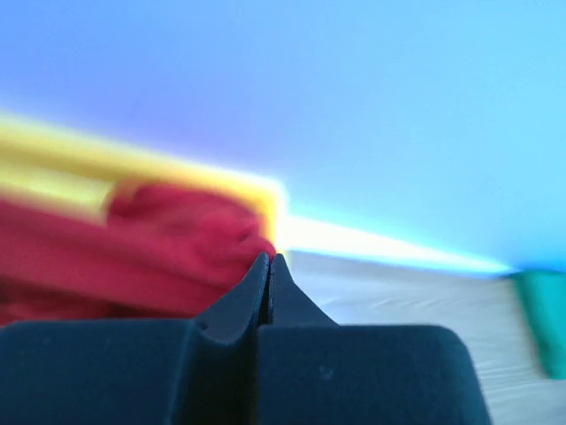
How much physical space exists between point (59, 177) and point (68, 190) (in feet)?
0.048

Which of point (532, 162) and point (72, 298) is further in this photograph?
point (532, 162)

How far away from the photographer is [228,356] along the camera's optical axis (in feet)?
0.148

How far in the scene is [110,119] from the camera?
0.274m

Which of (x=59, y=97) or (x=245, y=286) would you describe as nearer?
(x=245, y=286)

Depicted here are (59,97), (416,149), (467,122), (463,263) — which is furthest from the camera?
(463,263)

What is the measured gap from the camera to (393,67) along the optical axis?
225 mm

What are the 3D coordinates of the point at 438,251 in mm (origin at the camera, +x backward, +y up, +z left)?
(-574, -57, -255)

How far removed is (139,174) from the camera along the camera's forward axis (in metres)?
0.312

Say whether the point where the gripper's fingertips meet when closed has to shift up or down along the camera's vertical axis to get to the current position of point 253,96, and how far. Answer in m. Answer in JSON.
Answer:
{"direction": "up", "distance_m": 0.105}

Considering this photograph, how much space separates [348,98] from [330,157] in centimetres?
7.8

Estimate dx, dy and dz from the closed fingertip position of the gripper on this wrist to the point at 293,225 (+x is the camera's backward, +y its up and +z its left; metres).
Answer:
(-0.294, 0.008, -0.016)

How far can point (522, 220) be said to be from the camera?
0.467 meters

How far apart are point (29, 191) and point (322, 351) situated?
35.5cm

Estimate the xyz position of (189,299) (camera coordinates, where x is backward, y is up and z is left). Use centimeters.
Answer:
(-29.6, -7.1, 8.2)

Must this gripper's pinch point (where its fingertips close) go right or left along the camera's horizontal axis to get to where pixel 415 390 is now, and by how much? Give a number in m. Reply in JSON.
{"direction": "right", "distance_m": 0.018}

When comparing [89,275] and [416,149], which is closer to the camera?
[89,275]

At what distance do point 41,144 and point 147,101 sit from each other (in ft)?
0.316

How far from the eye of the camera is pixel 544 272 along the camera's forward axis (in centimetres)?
67.2

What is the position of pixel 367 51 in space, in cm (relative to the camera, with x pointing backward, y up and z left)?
(-21.4, 10.2, -5.1)

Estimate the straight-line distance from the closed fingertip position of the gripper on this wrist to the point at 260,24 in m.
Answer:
0.137

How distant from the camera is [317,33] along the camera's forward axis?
20.1 centimetres

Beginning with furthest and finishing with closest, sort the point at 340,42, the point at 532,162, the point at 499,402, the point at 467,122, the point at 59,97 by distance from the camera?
the point at 499,402
the point at 532,162
the point at 467,122
the point at 59,97
the point at 340,42

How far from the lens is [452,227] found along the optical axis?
48.8cm

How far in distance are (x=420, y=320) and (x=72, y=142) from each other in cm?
48.1

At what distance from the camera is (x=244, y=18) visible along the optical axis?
0.631 feet

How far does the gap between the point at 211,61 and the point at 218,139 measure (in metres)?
0.085
